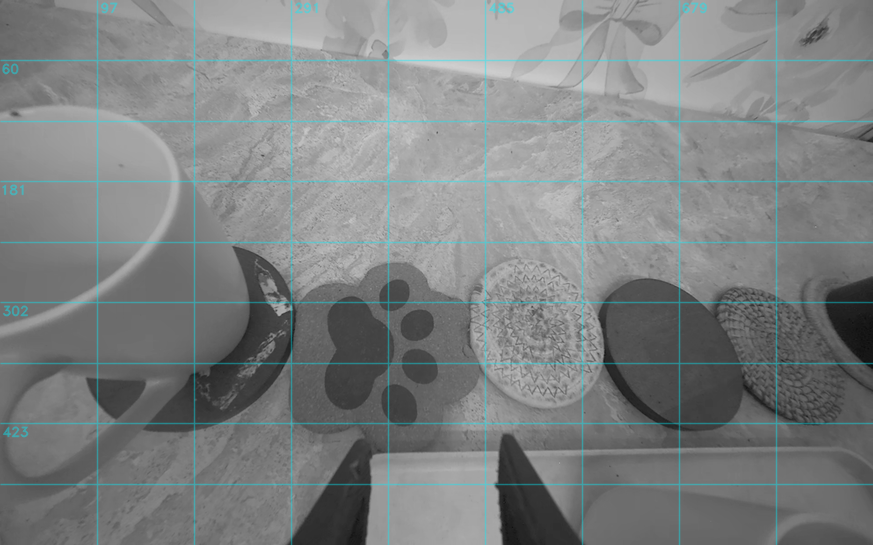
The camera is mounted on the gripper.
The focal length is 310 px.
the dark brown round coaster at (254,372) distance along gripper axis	7.7 cm
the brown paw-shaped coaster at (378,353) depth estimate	20.0 cm
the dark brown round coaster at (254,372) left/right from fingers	left by 10.0 cm
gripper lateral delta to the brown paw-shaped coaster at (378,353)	left by 3.2 cm
